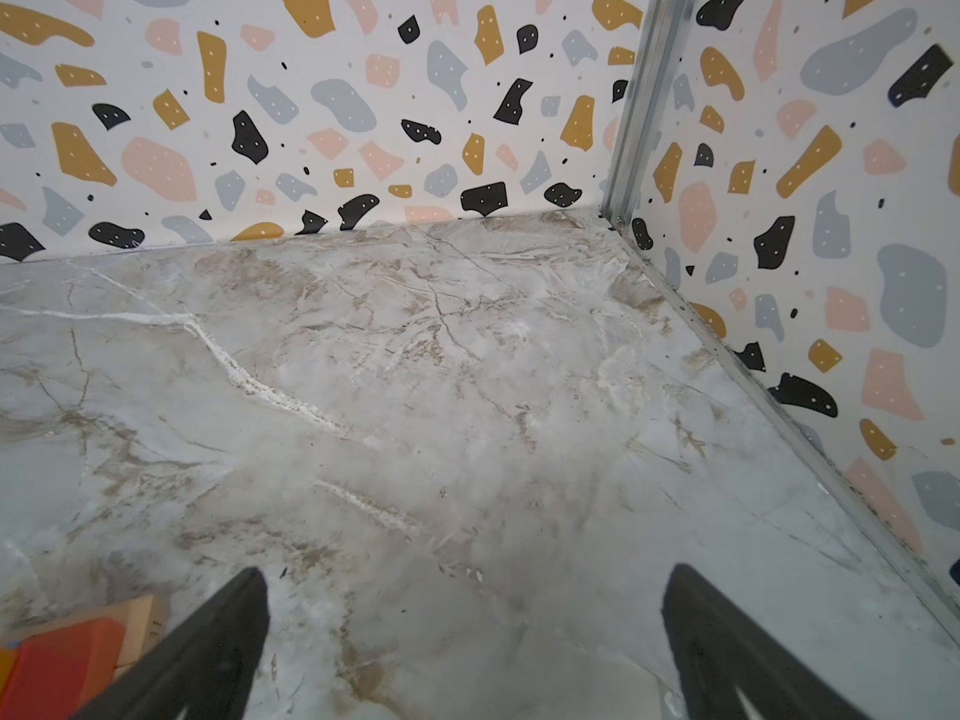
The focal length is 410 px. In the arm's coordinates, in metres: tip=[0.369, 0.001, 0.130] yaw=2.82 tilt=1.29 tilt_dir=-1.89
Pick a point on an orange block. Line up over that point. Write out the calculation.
Orange block: at (89, 643)
Going straight down, the gripper lands at: (463, 695)
Error right in the image ≈ -0.147 m
Error up in the image ≈ 0.011 m
Image right, in the arm's axes = (cos(yaw), sin(yaw)) = (cos(2.82), sin(2.82)) = (-0.949, 0.316)
Image up, in the arm's axes = (-sin(yaw), cos(yaw)) = (-0.316, -0.949)
Move = error right · image right + error up · image up = -0.147 · (-0.949, 0.316) + 0.011 · (-0.316, -0.949) = (0.136, -0.057) m
New position = tip + move = (0.369, 0.001) + (0.136, -0.057) = (0.505, -0.056) m
Length of the move = √(0.136² + (-0.057)²) = 0.147 m
Lined up already (within 0.02 m)? 0.147 ≥ 0.02, so no
